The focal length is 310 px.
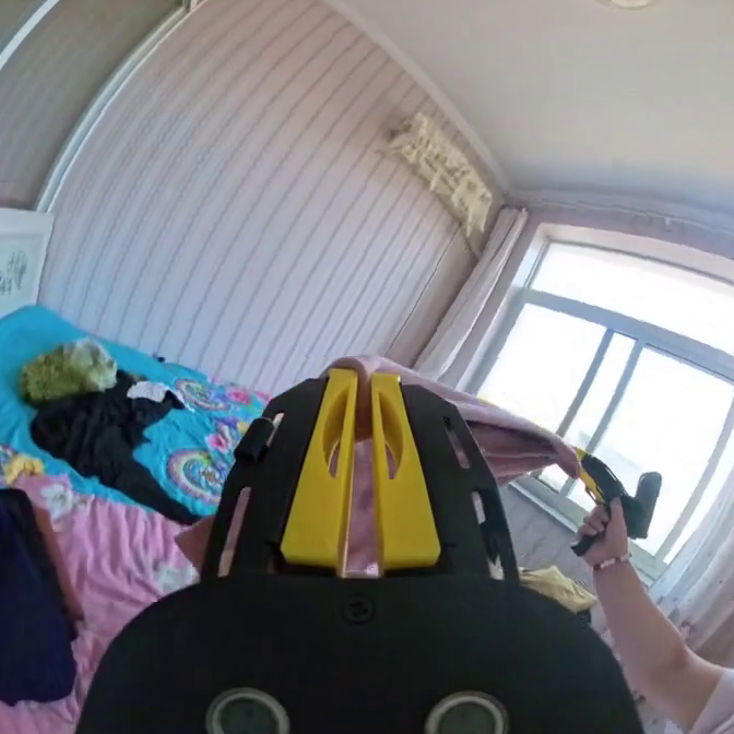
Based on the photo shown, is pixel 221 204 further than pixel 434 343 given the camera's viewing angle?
No

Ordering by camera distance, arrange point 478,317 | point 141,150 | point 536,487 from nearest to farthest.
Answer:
1. point 141,150
2. point 536,487
3. point 478,317

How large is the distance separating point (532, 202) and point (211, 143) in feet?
8.83

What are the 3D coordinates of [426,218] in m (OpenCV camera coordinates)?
(0.462, -1.158, 2.215)

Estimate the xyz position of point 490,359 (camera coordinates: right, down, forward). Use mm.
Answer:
(1038, -60, 2448)

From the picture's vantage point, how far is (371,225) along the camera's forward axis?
79.47 inches

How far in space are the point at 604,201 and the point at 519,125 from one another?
3.176 feet

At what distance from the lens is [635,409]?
5.029 feet

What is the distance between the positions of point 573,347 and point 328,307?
187.1 centimetres

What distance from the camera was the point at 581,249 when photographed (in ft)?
7.45

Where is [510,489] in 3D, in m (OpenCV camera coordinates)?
(0.935, 0.803, 1.781)

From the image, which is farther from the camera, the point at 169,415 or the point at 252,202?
the point at 252,202

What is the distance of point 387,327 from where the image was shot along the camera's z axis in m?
2.40

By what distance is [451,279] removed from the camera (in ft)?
8.35

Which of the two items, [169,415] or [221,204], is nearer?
[169,415]

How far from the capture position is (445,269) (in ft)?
8.12

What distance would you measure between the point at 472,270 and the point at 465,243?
0.27 meters

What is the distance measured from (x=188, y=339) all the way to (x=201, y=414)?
0.61 m

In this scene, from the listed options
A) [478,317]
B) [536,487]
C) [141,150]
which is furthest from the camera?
[478,317]

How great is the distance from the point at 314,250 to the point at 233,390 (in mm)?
1035

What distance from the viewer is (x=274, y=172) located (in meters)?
1.58

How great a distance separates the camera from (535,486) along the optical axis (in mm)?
1781

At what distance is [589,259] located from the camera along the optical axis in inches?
86.13
